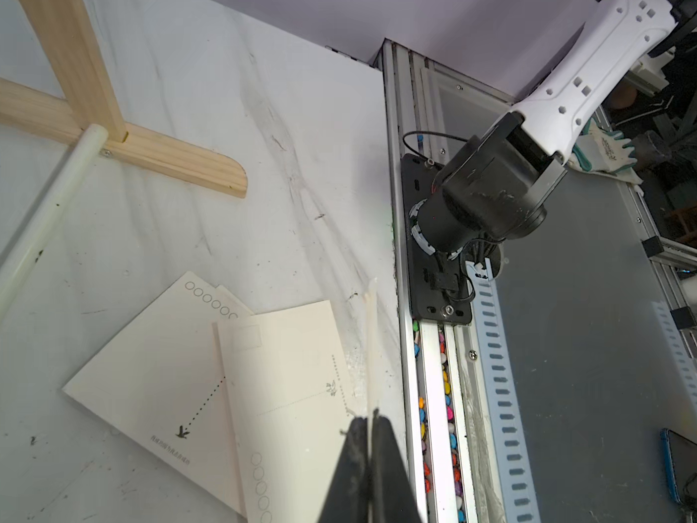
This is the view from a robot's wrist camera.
the point at (24, 303) camera distance - 234 millimeters.
the point at (186, 448)-to-point at (554, 465) depth gap - 102 millimeters.
farther from lens, the point at (373, 392) or the point at (170, 422) - The point at (373, 392).
camera proximity the point at (236, 514) vs the point at (257, 236) - The point at (236, 514).
